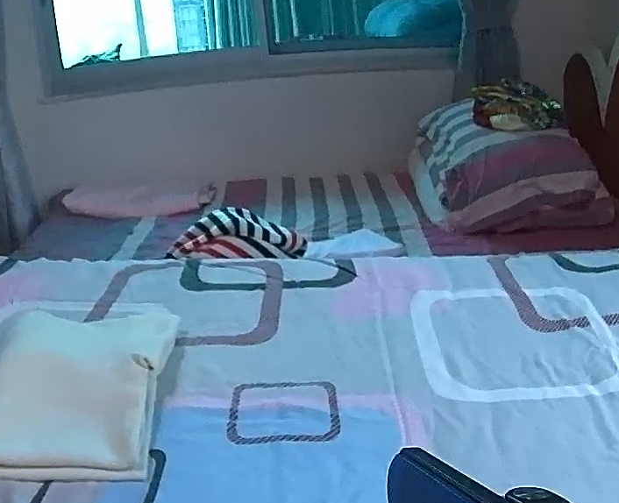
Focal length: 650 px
The distance from the camera to pixel x=202, y=276 is 94.9 centimetres.
Between pixel x=273, y=152 and pixel x=83, y=388, the greater distance from the camera belongs to pixel x=273, y=152.
Pixel x=244, y=386 appears at a camera distance of 67.4 centimetres.
Pixel x=599, y=491 and pixel x=283, y=279 differ in depth, and the closer of them is pixel x=599, y=491.
The direct distance between pixel x=244, y=386 and pixel x=83, y=388 works out to 16.8 centimetres.
The range from the camera to pixel x=256, y=281 is 92.5 centimetres.
Between pixel x=273, y=152 and pixel x=256, y=281, the distance is 156.8 centimetres.
